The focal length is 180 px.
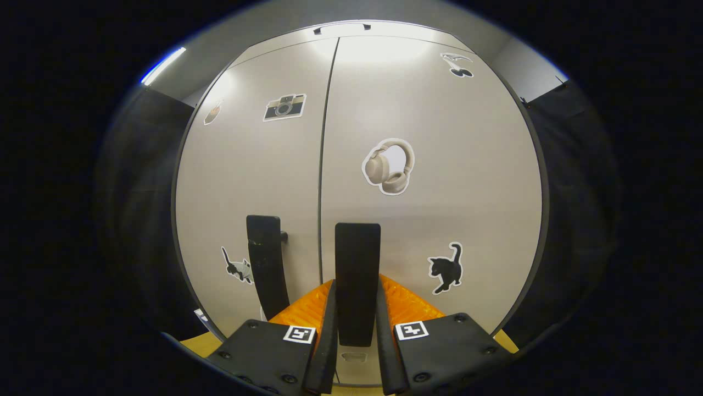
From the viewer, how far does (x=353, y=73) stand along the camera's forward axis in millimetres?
156

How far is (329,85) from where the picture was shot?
159mm

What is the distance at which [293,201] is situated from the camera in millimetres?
156

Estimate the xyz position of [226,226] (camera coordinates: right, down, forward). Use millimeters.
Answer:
(-148, 32, 165)

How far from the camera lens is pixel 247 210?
0.161m

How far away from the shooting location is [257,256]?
4.55 inches

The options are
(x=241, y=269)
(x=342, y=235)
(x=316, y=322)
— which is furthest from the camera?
(x=241, y=269)

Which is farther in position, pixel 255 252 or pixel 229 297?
pixel 229 297

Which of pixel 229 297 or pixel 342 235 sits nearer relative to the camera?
pixel 342 235

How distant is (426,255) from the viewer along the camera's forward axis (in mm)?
141

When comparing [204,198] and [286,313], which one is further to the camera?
[204,198]

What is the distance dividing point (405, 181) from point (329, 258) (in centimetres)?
10.2

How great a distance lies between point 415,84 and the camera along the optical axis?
0.148 meters

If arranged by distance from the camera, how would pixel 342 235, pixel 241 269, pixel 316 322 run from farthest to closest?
pixel 241 269 → pixel 342 235 → pixel 316 322

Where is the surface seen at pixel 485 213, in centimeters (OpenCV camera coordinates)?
(13.1, 1.2, 13.6)

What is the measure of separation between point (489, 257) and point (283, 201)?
0.721 feet

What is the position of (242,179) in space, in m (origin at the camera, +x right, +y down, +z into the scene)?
(-0.121, -0.028, 0.163)

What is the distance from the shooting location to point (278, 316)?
0.074 metres

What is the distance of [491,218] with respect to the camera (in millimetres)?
135

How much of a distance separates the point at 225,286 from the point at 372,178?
0.246 meters

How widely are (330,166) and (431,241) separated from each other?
0.119 meters

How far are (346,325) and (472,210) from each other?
0.158m

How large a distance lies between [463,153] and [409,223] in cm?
9.4
